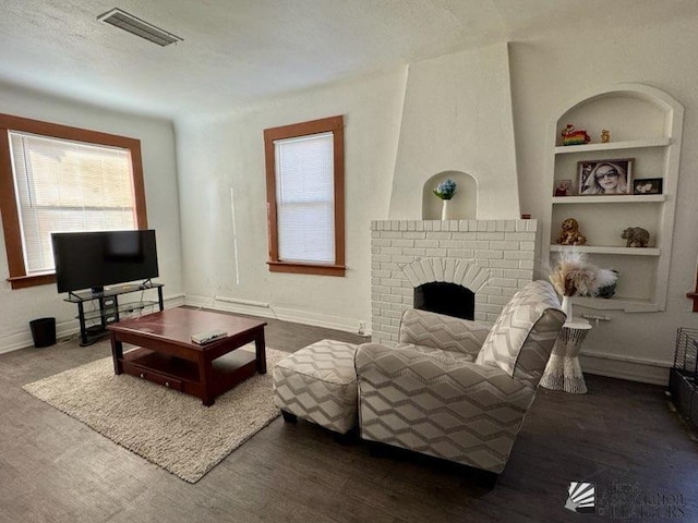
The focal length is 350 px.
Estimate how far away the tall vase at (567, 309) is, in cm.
250.4
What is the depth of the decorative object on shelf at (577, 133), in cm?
266.2
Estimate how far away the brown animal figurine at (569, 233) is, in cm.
277.0
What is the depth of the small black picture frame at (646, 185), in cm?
252.9
